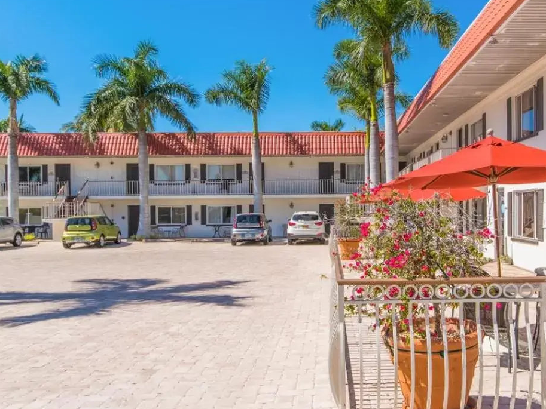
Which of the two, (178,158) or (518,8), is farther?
(178,158)

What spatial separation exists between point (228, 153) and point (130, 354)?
27909 millimetres

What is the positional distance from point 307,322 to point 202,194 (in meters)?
26.6

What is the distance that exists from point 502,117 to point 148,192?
23239 millimetres

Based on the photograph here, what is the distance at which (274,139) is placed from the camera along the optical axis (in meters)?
35.0

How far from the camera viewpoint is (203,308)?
10178 mm

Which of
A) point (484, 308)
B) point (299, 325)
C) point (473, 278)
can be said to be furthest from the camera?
point (299, 325)

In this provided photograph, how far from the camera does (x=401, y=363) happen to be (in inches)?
166

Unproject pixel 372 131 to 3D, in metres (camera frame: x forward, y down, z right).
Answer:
(22.83, -3.19, 4.39)

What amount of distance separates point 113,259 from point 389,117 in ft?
38.9

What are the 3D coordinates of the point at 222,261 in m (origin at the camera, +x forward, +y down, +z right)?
(19.20, 2.04, -1.71)

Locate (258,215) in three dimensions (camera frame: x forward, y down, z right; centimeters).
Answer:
(2875, 58, -71)

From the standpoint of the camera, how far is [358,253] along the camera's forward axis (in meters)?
4.61

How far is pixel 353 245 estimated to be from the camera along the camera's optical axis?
16343 mm

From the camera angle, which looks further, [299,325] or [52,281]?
[52,281]

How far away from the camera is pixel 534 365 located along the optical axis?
566 centimetres

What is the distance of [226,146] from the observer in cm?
3475

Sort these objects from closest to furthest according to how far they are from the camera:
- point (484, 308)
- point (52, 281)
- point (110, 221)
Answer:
point (484, 308) < point (52, 281) < point (110, 221)

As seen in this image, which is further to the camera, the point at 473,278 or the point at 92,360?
the point at 92,360

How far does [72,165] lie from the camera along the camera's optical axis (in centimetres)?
3654

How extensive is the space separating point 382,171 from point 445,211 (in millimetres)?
28027

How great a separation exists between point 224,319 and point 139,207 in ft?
88.1

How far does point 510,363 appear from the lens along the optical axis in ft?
18.2
